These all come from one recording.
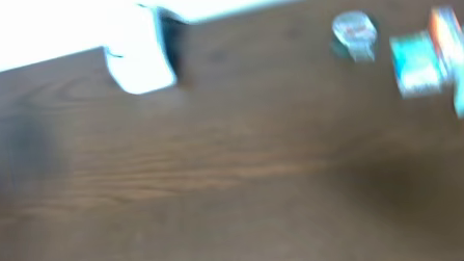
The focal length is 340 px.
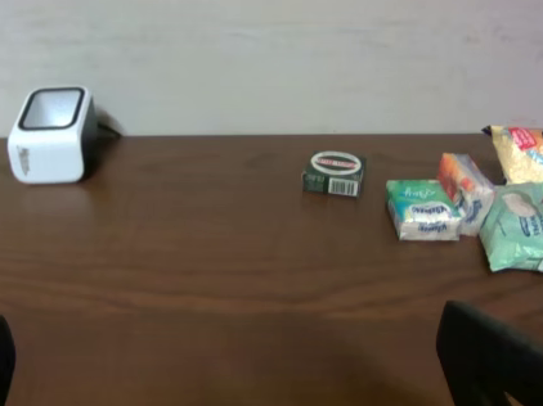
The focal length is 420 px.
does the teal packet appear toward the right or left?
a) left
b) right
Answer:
b)
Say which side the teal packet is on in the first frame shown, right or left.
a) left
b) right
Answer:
b)
